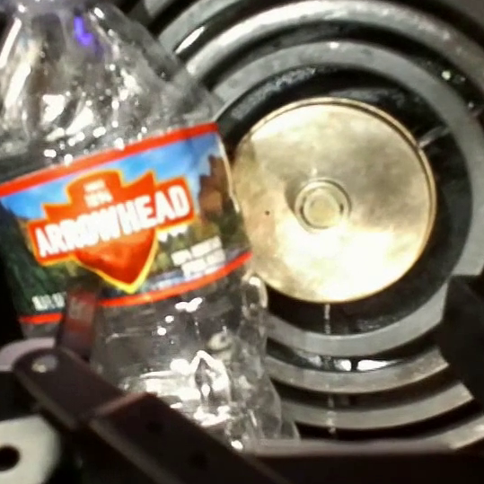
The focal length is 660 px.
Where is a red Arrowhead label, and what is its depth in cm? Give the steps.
Location: (94, 232)
Endpoints: (67, 185), (155, 255)
Apparent size = √((155 - 67)² + (255 - 185)²) = 112 px
Real size ≈ 2.7 cm
Distance = focal length · real size / apparent size = 660 · 2.7 / 112 = 15.9 cm
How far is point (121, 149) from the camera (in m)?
0.155
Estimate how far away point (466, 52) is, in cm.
18.7
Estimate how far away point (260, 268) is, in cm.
21.5
